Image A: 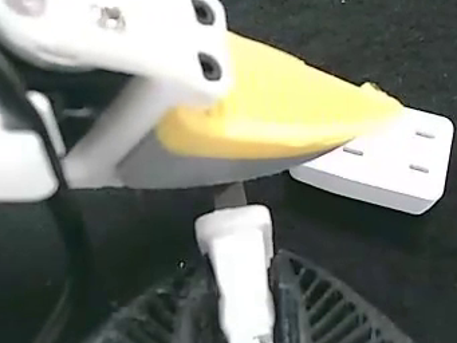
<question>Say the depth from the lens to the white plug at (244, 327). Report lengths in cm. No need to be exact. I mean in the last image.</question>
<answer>12</answer>
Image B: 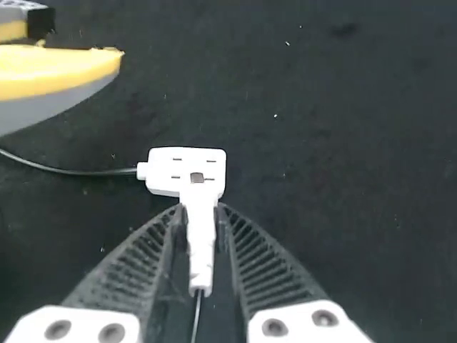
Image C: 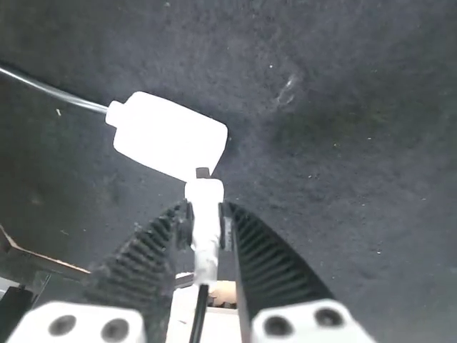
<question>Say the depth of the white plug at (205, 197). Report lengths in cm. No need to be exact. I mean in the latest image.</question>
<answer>13</answer>
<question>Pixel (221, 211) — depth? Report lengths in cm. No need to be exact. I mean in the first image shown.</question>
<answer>13</answer>
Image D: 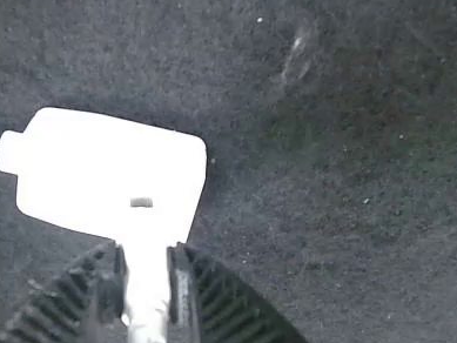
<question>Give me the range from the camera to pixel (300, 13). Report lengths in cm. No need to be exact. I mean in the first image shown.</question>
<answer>22</answer>
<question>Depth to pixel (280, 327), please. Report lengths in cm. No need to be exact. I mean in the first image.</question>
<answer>12</answer>
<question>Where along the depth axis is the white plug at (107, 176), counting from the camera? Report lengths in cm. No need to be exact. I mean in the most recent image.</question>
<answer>14</answer>
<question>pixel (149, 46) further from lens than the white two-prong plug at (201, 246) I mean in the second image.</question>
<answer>yes</answer>
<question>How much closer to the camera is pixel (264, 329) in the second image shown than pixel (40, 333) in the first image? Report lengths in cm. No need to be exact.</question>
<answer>11</answer>
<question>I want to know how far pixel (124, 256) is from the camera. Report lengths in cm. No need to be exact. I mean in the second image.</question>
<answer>10</answer>
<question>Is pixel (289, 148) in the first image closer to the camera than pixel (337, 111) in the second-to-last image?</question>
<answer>yes</answer>
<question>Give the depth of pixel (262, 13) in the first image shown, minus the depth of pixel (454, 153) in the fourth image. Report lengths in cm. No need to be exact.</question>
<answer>7</answer>
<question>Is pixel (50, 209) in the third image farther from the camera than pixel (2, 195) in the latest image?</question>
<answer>yes</answer>
